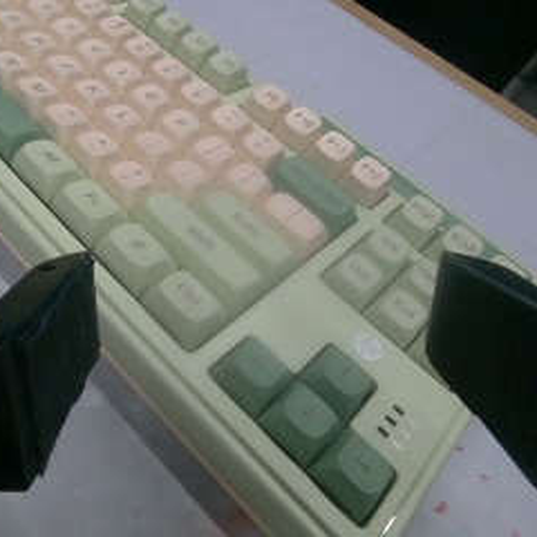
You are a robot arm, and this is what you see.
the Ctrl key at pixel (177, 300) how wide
22 millimeters
